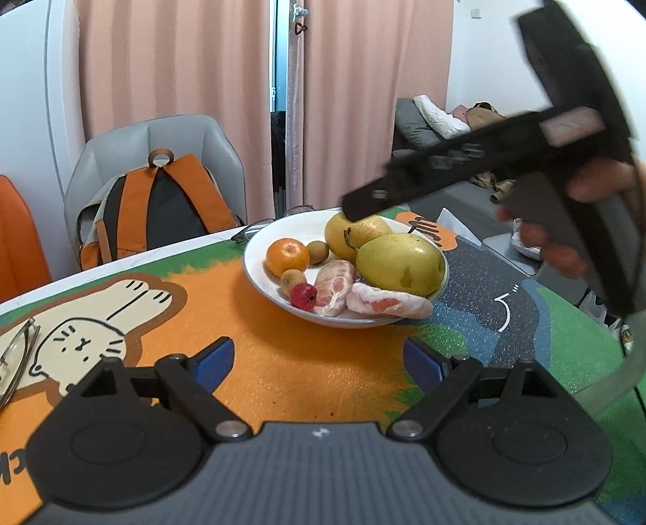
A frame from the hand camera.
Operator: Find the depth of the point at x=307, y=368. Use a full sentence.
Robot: Along the camera's viewing axis, the point at x=307, y=368 is 0.23 metres out.
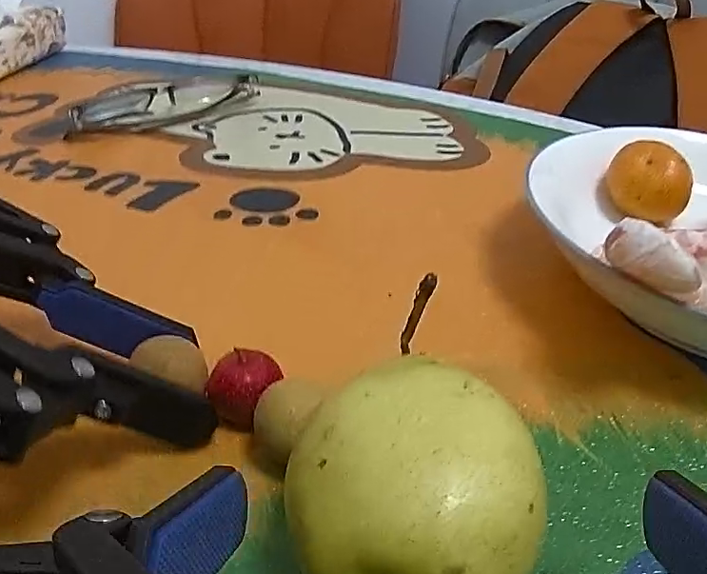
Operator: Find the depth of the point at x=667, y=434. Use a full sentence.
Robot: Along the camera's viewing axis, the point at x=667, y=434 is 0.22 metres out.
